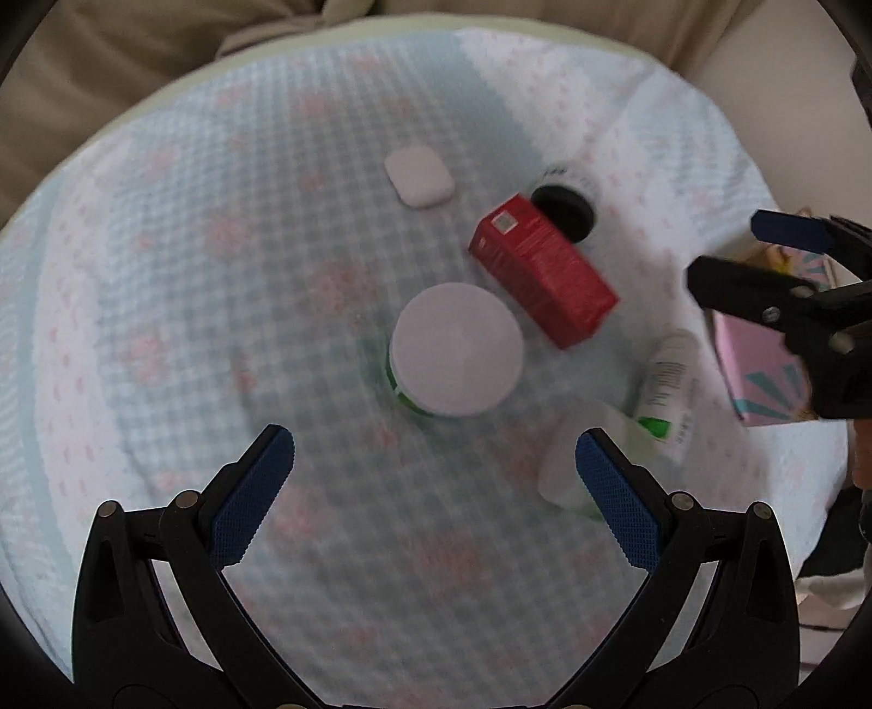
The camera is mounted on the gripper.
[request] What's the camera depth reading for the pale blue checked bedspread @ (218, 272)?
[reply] 219mm
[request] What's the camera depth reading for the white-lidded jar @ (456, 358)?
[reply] 172mm
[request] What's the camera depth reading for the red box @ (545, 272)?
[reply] 205mm
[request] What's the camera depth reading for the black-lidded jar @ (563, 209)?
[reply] 223mm
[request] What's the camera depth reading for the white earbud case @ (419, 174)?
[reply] 259mm
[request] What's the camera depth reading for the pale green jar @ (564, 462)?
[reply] 196mm
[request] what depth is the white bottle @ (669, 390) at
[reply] 197mm
